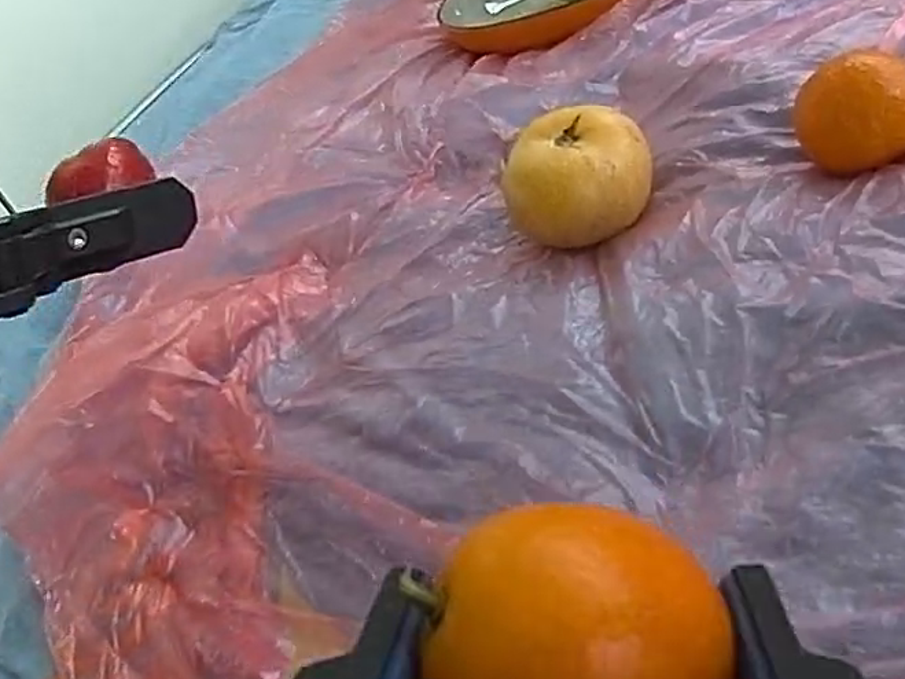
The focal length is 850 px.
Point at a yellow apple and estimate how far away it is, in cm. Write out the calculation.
Position in the image: (580, 168)
Opposite edges: (501, 177), (650, 177)
Size in the image = 650 − 501 = 149 px
True size ≈ 5.1 cm
Depth = focal length × true size ÷ size in the image = 850 × 5.1 ÷ 149 = 29.1 cm
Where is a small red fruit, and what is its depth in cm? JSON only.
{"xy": [114, 162], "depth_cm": 18.9}
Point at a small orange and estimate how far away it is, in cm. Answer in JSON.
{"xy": [861, 113], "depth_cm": 24.6}
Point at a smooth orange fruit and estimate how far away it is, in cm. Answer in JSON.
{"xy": [580, 652], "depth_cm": 9.2}
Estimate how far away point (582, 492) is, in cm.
21.3
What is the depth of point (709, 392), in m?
0.219
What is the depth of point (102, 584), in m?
0.246
